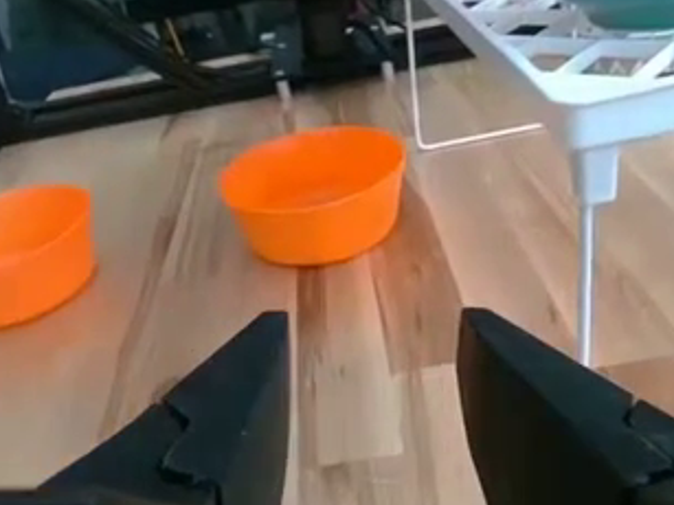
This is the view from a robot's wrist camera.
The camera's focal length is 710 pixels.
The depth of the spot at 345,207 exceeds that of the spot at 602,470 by 13.4 inches.
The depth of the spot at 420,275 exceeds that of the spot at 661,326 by 2.8 inches.
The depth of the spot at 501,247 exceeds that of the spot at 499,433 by 13.0 inches.
